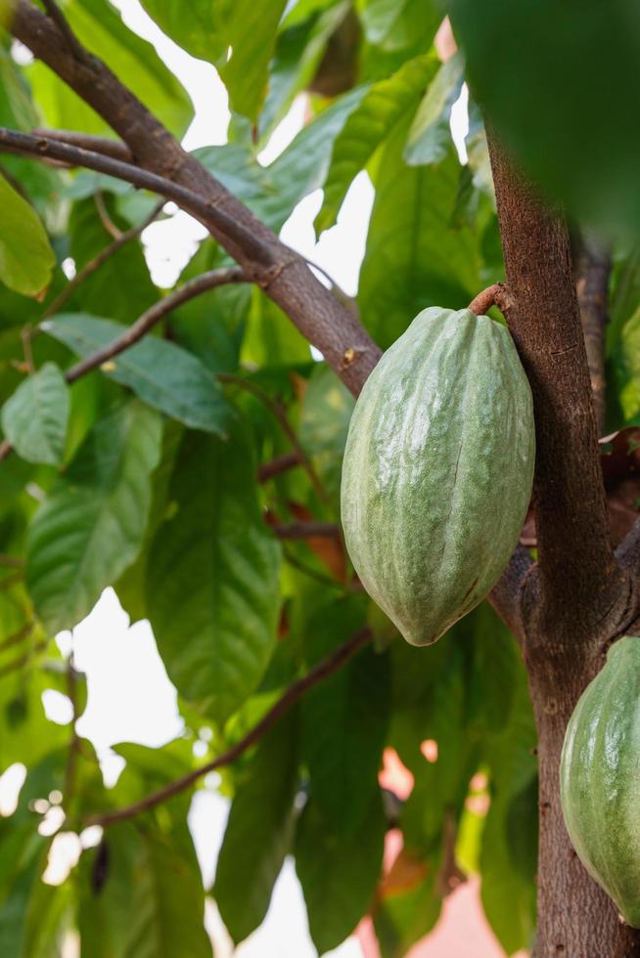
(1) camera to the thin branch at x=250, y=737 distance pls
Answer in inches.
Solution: 49.4 in.
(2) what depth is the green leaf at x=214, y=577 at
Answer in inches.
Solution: 46.3 in.
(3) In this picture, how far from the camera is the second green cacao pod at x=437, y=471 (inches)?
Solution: 28.6 in.
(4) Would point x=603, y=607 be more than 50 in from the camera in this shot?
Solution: No.
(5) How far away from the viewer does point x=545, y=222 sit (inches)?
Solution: 29.4 in.
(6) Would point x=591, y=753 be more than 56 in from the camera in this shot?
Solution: No.
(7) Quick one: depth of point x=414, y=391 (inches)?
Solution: 29.1 in.
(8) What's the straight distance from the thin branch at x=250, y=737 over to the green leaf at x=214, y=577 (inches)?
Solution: 6.0 in.
